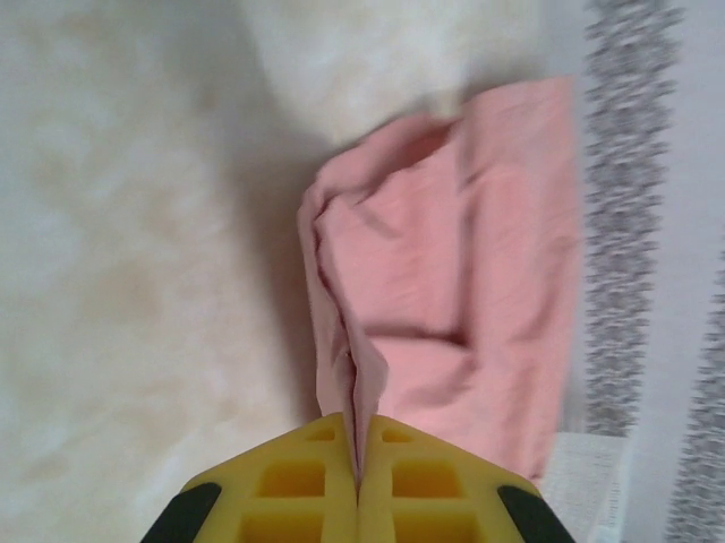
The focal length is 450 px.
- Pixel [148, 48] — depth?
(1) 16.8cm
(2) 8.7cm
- 1
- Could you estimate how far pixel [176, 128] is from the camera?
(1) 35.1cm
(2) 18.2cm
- 2
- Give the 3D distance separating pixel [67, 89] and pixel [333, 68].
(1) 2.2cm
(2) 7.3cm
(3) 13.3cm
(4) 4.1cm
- 3
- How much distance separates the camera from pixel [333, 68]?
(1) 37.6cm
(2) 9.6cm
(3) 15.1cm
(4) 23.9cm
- 4
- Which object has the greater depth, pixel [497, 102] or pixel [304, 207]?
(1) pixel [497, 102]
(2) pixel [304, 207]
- 1
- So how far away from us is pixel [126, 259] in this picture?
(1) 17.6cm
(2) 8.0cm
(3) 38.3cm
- 1
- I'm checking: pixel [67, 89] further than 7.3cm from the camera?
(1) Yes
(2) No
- 1
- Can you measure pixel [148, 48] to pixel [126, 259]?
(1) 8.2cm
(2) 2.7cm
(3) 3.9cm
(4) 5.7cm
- 1
